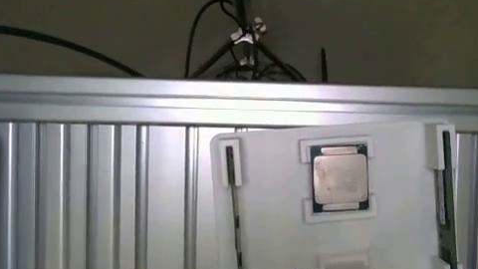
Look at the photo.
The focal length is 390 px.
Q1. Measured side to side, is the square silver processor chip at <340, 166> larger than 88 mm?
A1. nope

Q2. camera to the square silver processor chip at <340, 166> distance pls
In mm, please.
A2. Somewhere near 301 mm.

